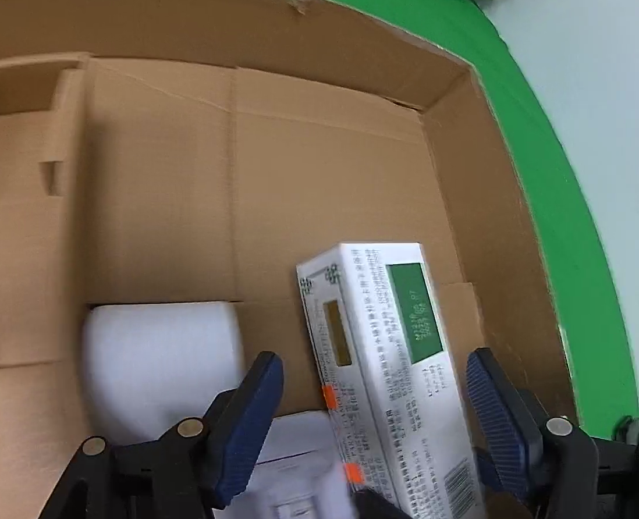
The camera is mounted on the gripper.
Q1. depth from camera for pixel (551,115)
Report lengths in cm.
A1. 51.5 centimeters

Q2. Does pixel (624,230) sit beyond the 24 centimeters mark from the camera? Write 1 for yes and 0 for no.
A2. 1

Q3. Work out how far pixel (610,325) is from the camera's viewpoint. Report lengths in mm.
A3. 415 millimeters

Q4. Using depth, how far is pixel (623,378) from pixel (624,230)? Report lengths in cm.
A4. 24.6 centimeters

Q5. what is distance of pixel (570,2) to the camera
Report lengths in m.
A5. 0.420 meters

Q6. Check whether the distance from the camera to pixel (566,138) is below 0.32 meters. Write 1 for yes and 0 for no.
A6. 0

